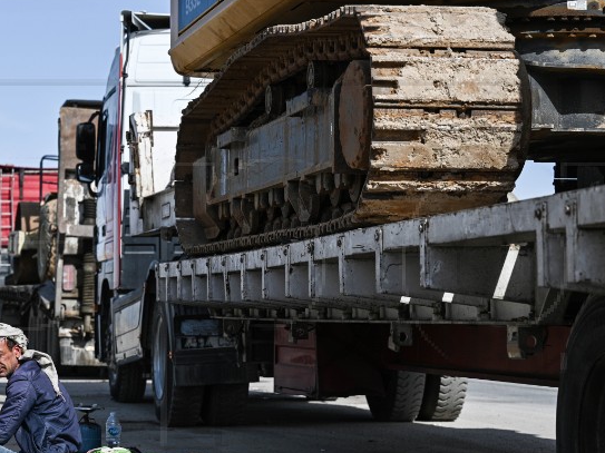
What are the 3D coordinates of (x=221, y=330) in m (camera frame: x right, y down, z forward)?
(-0.69, 0.88, 12.07)

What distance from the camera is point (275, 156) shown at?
9.91 meters

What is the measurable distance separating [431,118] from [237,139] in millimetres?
3959

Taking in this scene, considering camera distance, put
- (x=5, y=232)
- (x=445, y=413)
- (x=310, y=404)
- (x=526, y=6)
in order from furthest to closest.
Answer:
1. (x=5, y=232)
2. (x=310, y=404)
3. (x=445, y=413)
4. (x=526, y=6)

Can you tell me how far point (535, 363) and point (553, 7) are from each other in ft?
6.41

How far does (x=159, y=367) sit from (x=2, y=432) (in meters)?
4.98

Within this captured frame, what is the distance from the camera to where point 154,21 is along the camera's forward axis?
1597 cm

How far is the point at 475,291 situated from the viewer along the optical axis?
5.96 m

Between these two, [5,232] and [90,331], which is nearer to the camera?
[90,331]

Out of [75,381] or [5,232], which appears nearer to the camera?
[75,381]

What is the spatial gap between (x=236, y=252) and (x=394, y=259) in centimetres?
430

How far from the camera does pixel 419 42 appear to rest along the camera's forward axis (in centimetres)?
716

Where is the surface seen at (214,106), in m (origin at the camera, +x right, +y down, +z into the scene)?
(-0.71, -0.97, 11.46)

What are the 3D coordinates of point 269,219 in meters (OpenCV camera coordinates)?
(-0.24, -0.05, 10.35)

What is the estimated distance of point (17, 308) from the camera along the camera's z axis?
2521cm

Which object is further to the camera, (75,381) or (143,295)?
(75,381)

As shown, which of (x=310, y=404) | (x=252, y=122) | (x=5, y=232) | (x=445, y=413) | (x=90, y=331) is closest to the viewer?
(x=252, y=122)

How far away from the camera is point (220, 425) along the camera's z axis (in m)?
12.5

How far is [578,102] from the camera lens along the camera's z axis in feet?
24.9

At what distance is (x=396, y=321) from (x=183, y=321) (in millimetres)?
4851

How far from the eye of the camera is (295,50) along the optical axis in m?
9.24

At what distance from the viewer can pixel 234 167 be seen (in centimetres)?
1110

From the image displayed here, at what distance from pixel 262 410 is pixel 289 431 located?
2.36 meters
